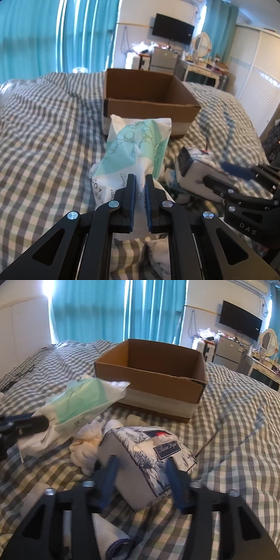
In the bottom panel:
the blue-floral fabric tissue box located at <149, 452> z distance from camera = 0.118 meters
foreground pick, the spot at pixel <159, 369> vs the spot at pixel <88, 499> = The spot at pixel <88, 499>
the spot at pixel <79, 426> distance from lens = 0.155 meters
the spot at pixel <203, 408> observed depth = 0.310 meters
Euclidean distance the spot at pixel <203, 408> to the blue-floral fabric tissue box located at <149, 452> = 0.252 meters
